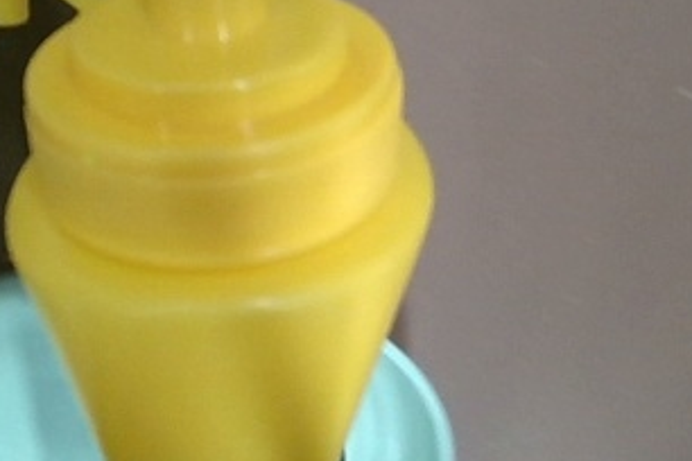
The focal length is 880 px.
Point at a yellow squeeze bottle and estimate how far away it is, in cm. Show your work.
Position in the image: (218, 218)
Edges: (20, 275), (404, 120)
Size in pixels = √((404 - 20)² + (275 - 120)²) = 414 px
True size ≈ 5.5 cm
Depth = focal length × true size / size in pixels = 880 × 5.5 / 414 = 11.7 cm
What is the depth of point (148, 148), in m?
0.11
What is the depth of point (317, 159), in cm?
11.2
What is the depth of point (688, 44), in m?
0.24
